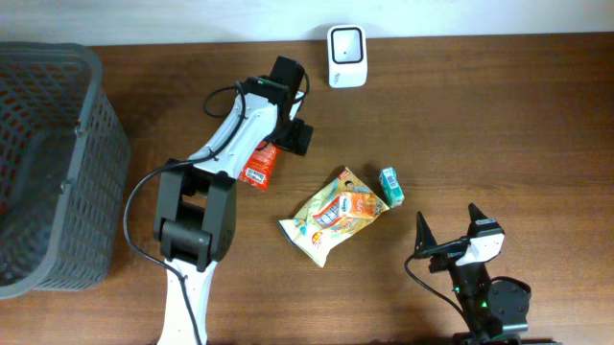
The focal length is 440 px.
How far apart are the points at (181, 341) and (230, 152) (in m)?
0.296
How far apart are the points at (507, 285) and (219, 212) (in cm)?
40.7
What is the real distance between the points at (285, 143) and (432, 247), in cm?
34.2
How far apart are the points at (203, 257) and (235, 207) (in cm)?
7.5
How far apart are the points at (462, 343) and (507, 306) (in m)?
0.117
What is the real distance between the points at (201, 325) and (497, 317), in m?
0.429
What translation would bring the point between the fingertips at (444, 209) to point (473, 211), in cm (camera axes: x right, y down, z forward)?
4.9, 0.3, -0.4
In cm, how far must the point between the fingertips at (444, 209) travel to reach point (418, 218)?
5.3
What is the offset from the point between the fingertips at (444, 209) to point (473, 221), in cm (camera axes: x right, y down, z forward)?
5.2, 2.2, 0.3
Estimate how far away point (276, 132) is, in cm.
80.6
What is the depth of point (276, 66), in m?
0.763
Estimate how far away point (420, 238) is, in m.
0.754
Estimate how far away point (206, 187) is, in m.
0.570
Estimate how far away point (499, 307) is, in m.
0.593
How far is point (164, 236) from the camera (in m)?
0.565
